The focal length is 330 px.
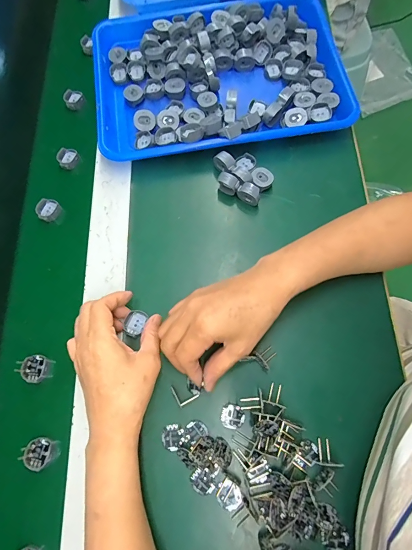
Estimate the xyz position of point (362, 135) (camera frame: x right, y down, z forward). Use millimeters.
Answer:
(632, -563, 1341)

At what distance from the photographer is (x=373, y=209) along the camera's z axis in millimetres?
344

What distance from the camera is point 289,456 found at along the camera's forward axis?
0.32 meters

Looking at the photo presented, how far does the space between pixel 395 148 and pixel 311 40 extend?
1.12 m

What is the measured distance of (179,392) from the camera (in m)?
0.34

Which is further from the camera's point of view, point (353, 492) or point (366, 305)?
point (366, 305)

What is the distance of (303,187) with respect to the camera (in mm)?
416

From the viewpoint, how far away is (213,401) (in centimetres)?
34.4

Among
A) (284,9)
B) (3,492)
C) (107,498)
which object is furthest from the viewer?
(284,9)

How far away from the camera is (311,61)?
17.88 inches

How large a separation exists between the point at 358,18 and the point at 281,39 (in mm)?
448

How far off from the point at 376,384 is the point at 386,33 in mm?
1536

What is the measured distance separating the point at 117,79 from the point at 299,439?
511mm

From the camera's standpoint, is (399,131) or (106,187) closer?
(106,187)

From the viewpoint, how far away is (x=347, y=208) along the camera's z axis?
0.40m

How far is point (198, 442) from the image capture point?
328 mm

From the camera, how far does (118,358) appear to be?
0.30 m

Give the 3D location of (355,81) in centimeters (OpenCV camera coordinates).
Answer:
(59.0, -76.2, 131.0)

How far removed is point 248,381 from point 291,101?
357 millimetres

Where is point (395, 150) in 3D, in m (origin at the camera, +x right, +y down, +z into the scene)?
(0.780, -0.514, 1.367)

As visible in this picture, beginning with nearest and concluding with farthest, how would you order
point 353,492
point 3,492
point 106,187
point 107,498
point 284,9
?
1. point 107,498
2. point 353,492
3. point 3,492
4. point 106,187
5. point 284,9

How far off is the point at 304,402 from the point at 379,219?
0.656ft

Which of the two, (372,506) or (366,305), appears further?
(366,305)
